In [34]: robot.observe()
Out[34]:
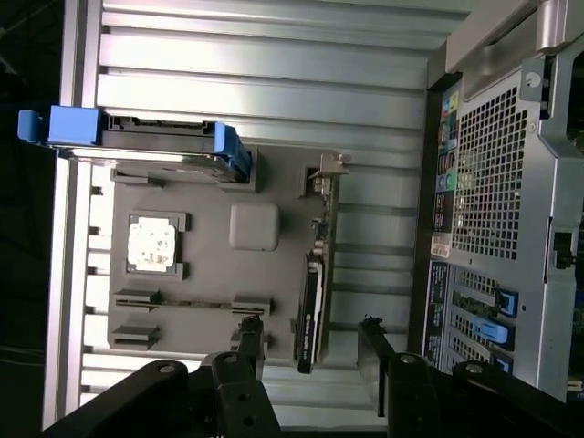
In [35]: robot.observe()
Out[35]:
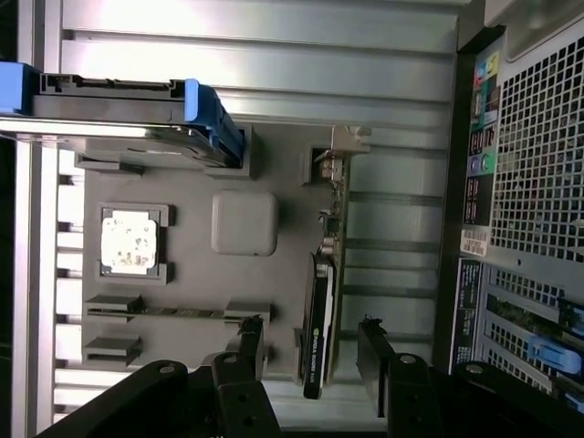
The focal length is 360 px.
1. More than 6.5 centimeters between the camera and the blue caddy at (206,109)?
Yes.
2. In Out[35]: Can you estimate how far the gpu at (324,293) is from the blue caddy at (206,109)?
The gpu at (324,293) lies at a distance from the blue caddy at (206,109) of about 13.1 centimeters.
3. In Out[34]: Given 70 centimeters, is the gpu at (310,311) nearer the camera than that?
Yes.
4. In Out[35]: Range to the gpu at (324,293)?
Along the camera's viewing axis, the gpu at (324,293) is 22.2 centimeters out.
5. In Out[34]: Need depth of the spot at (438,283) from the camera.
The distance between the lens and the spot at (438,283) is 34.2 centimeters.
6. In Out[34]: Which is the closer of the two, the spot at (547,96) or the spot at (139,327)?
Between the spot at (547,96) and the spot at (139,327), the one that comes first in depth is the spot at (547,96).
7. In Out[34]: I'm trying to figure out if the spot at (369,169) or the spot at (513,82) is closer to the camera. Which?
Weighing the spot at (369,169) against the spot at (513,82) for camera distance, the nearer is the spot at (513,82).
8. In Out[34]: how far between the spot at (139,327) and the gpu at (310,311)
Going straight from the spot at (139,327) to the gpu at (310,311) covers 18.2 centimeters.
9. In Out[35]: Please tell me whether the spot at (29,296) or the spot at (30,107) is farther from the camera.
Between the spot at (29,296) and the spot at (30,107), the more distant from the lens is the spot at (29,296).
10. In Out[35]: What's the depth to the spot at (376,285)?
The distance from the camera to the spot at (376,285) comes out to 30.6 centimeters.
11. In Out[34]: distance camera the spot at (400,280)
Measured from the camera, the spot at (400,280) is 35.9 centimeters away.
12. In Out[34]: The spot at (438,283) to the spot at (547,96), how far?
The spot at (438,283) and the spot at (547,96) sit about 18.9 centimeters from each other.
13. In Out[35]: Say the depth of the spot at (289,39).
Measured from the camera, the spot at (289,39) is 29.5 centimeters away.
